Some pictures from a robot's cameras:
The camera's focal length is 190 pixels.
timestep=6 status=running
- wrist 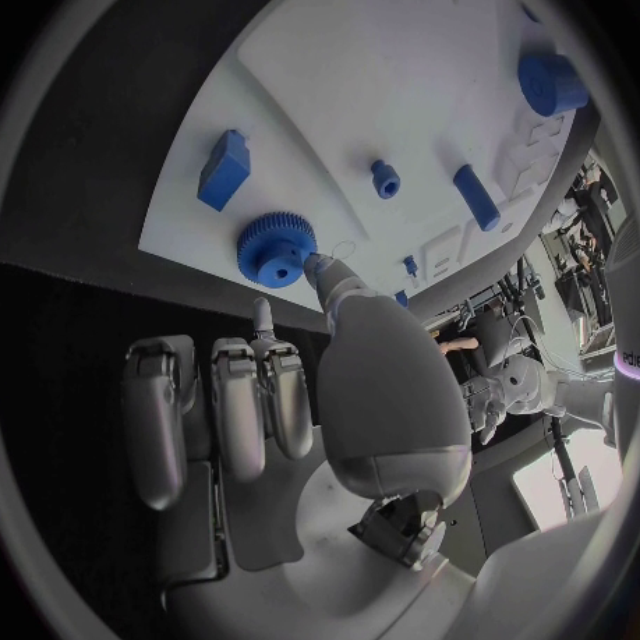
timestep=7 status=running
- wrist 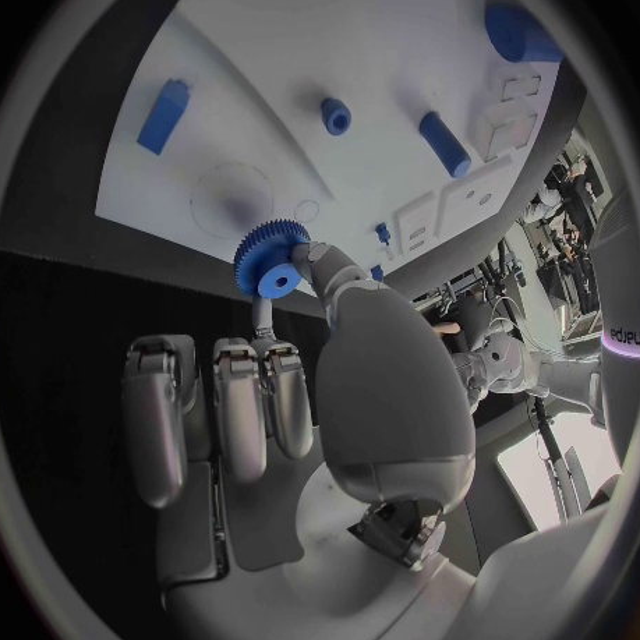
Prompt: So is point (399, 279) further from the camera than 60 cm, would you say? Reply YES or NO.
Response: NO

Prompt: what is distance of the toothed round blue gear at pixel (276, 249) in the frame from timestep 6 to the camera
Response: Approximately 11.7 cm

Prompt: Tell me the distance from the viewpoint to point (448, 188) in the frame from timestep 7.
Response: Approximately 16.7 cm

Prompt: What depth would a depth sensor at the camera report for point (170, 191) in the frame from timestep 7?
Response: Approximately 8.5 cm

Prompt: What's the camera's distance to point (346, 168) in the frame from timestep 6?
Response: Approximately 8.3 cm

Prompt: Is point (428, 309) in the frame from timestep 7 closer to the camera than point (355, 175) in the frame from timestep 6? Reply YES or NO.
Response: NO

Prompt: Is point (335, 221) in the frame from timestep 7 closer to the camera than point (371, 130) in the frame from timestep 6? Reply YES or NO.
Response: NO

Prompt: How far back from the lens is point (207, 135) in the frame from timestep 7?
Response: Approximately 7.1 cm

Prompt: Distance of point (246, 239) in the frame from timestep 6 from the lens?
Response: Approximately 11.1 cm

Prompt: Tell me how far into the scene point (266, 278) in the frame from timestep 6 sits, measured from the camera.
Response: Approximately 13.1 cm

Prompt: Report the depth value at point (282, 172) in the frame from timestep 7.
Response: Approximately 11.1 cm

